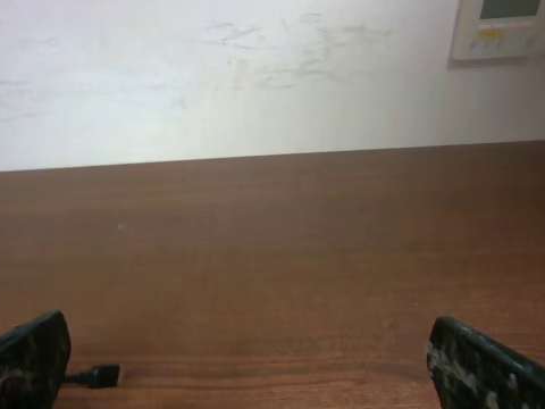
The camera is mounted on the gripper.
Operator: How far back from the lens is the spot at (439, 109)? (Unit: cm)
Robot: 60.9 centimetres
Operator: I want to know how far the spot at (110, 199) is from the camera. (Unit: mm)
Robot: 515 millimetres
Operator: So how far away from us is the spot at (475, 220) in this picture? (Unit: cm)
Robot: 44.6 centimetres
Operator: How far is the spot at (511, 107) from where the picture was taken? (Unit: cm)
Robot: 61.4 centimetres
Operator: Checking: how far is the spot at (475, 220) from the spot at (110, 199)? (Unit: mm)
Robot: 476 millimetres
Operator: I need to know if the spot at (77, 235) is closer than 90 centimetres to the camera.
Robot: yes
